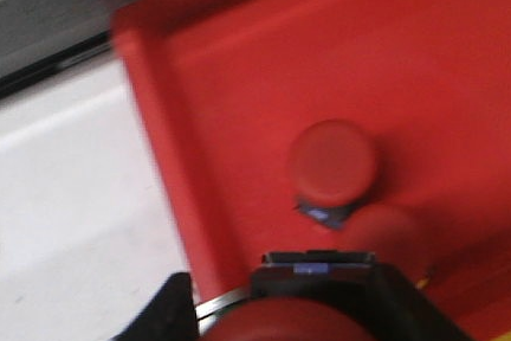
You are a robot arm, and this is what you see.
Quick check: the red button at pixel (334, 155) wider than 2.6 inches?
A: No
B: Yes
A
Camera distance of the red button at pixel (334, 155)?
A: 20 inches
B: 10 inches
B
Say the depth of the red tray.
A: 23 inches
B: 8 inches
C: 13 inches
C
Between the red tray at pixel (484, 34) and the red button at pixel (334, 155), how far is it?
A: 6 inches
B: 12 inches
A
